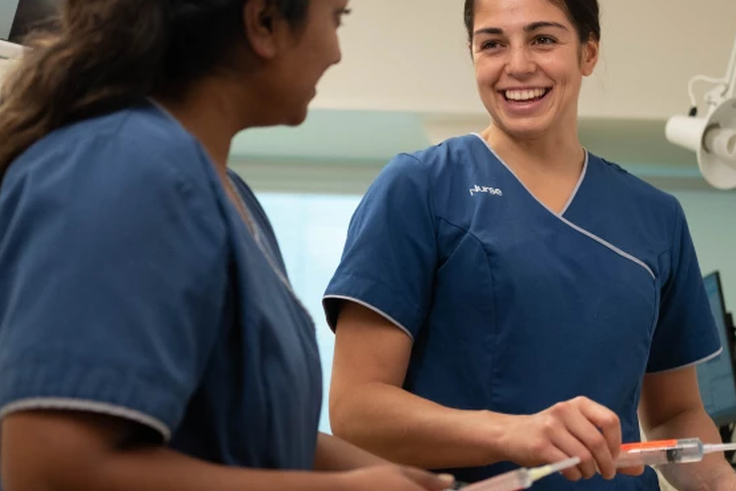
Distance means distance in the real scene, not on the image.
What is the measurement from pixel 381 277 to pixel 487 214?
16 cm

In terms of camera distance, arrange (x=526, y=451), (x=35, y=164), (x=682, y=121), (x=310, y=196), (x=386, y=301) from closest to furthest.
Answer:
(x=35, y=164) < (x=526, y=451) < (x=386, y=301) < (x=682, y=121) < (x=310, y=196)

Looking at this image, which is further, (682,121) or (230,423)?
(682,121)

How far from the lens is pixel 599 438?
1.03 metres

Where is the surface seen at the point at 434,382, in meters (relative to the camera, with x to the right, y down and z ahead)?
(0.08, 0.16, 1.33)

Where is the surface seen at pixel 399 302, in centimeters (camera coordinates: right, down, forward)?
(4, 7, 130)

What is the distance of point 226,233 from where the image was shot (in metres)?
0.79

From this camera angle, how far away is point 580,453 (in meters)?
1.04

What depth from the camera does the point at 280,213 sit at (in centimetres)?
472

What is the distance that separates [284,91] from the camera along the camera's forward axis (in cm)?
89

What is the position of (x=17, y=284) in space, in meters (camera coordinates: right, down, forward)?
(-0.21, 0.02, 0.70)

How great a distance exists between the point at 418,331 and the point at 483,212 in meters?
0.17

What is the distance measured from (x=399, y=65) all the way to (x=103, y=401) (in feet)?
11.3

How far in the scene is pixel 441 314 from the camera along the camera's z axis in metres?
1.34

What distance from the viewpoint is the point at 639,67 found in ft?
12.9

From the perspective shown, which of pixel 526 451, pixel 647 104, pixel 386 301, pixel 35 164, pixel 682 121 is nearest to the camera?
pixel 35 164

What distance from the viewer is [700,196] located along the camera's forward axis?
14.6ft

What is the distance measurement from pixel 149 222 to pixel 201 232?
47 mm

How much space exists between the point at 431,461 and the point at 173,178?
1.95 ft

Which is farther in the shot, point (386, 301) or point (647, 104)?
point (647, 104)

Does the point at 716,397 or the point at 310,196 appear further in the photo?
the point at 310,196

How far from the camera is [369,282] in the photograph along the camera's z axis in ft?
4.29

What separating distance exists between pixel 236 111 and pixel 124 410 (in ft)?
0.95
